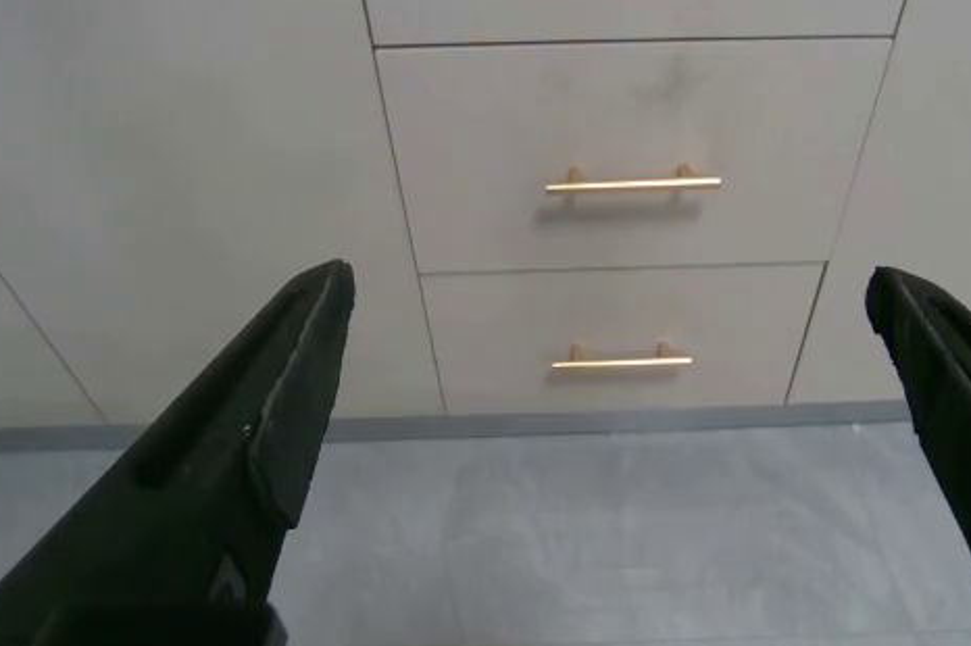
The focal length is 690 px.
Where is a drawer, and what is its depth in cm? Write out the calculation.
Pixel: (728, 313)
Edges: (436, 345), (800, 334)
Apparent size = √((800 - 436)² + (345 - 334)²) = 364 px
Actual size ≈ 41.5 cm
Depth = focal length × actual size / apparent size = 690 × 41.5 / 364 = 78.7 cm
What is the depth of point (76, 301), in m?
0.70
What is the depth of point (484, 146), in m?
0.61
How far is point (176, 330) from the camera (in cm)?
73.4
